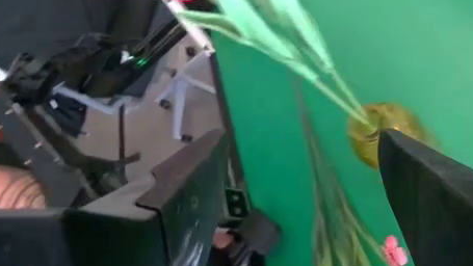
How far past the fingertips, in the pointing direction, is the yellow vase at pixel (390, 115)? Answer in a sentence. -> I'd say 6.3 inches.
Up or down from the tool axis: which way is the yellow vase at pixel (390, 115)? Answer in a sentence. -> You'd move down.
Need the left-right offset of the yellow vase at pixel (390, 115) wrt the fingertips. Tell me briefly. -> From here, 3.4 inches right.
